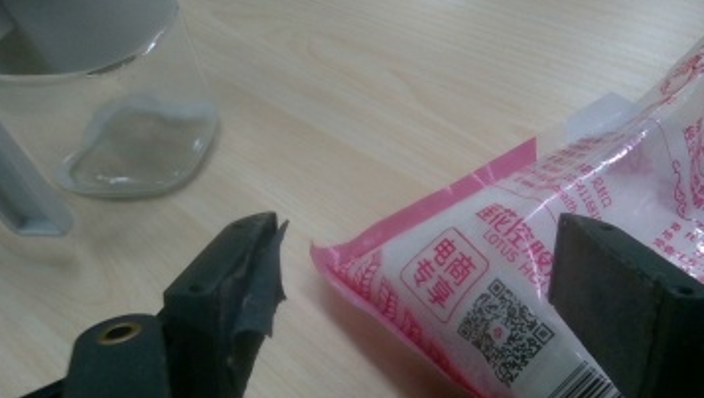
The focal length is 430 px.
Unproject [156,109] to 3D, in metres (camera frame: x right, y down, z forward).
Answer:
(-0.113, -0.052, 0.255)

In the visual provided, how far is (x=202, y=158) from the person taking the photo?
227 millimetres

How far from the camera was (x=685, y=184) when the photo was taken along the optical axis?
0.128 metres

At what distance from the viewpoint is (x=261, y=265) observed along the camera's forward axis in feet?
0.285

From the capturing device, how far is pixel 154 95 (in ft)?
0.866

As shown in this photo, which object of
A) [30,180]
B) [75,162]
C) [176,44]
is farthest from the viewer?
[176,44]

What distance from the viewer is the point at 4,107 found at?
0.870ft

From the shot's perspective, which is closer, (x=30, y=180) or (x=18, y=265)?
(x=30, y=180)

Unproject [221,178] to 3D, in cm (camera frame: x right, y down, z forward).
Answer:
(-6.4, -1.0, 21.6)

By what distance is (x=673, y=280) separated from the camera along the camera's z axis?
0.207 feet

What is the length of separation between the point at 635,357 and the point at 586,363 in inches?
1.40

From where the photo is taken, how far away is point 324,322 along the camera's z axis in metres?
0.163

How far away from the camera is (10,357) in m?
0.163

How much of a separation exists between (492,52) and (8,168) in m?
0.258

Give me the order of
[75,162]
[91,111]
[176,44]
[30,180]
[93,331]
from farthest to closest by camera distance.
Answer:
1. [176,44]
2. [91,111]
3. [75,162]
4. [30,180]
5. [93,331]

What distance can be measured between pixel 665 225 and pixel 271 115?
0.637 ft

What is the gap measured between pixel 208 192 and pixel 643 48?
0.287m

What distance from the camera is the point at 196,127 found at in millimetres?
243

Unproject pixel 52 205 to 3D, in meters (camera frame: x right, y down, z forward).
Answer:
(-0.110, 0.003, 0.162)

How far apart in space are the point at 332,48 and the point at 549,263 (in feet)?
0.730

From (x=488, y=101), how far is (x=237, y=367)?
215 mm

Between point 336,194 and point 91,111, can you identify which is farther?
point 91,111

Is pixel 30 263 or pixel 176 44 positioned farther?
pixel 176 44
